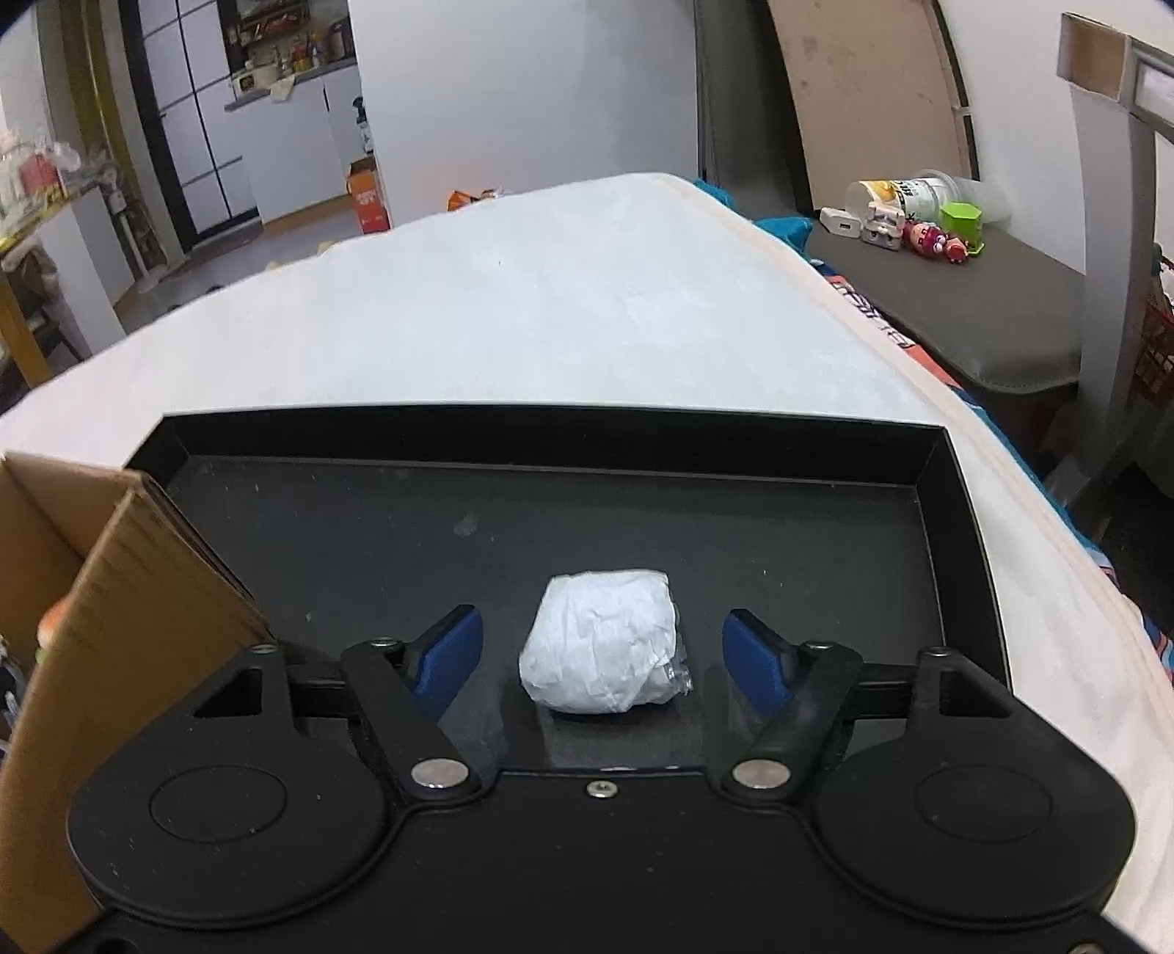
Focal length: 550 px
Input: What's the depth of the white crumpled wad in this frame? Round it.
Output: around 14 cm
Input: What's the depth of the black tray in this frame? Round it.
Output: around 17 cm
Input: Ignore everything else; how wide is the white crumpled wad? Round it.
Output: around 4 cm
